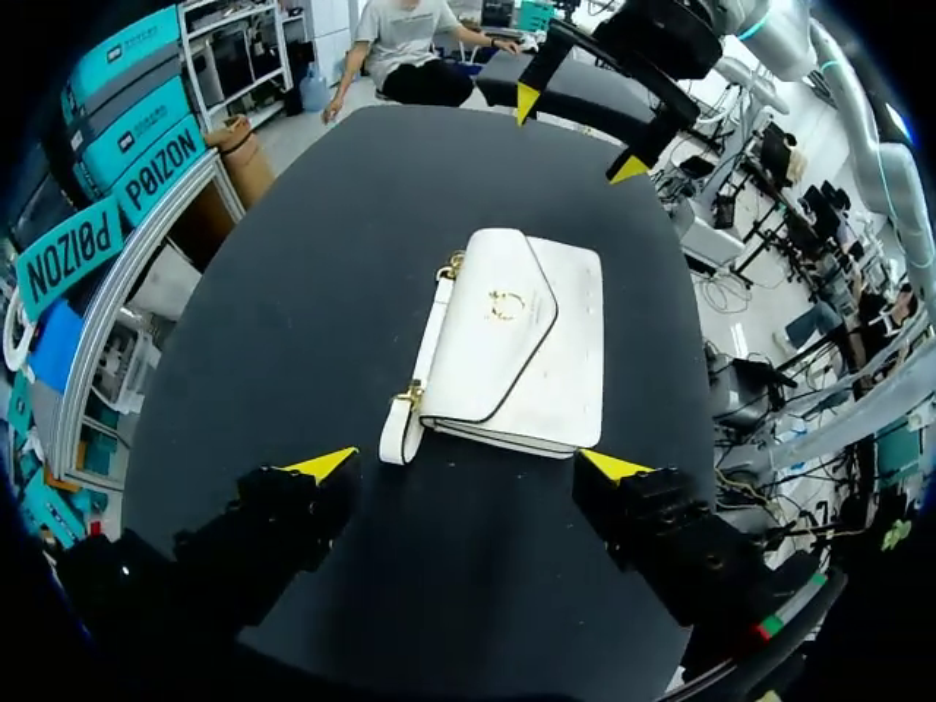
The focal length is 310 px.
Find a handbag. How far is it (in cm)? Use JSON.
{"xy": [519, 344], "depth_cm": 22.8}
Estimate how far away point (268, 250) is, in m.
0.333
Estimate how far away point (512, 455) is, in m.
0.251
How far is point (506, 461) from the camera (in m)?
0.249
